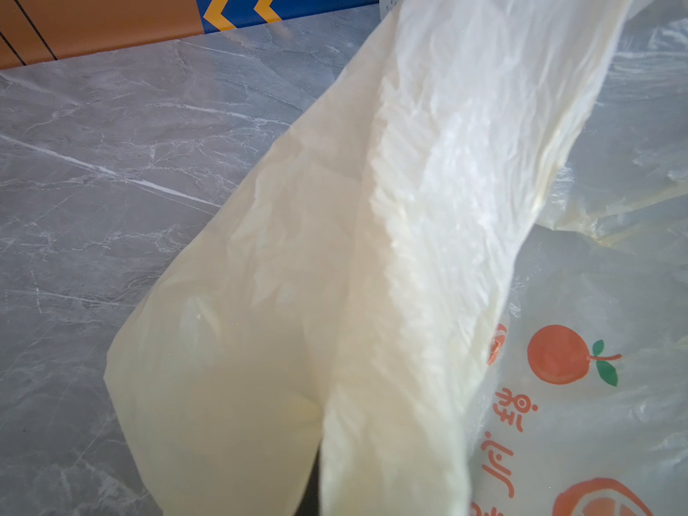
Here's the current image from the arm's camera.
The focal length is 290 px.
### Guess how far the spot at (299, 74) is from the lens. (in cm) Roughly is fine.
About 41 cm.

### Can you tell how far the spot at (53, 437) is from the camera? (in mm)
203 mm, roughly.

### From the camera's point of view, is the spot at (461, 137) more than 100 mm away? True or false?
False.

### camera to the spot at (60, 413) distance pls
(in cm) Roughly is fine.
Approximately 21 cm.

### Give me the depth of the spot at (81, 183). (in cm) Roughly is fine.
Roughly 30 cm.

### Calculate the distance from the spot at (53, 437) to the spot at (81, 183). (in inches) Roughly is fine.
roughly 9 in

